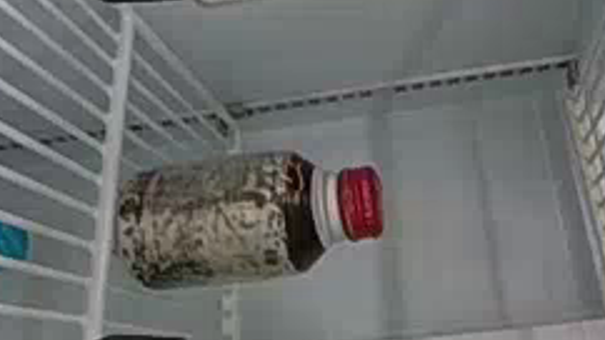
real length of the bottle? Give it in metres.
0.129
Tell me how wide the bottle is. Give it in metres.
0.061
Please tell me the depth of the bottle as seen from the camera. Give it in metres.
0.257
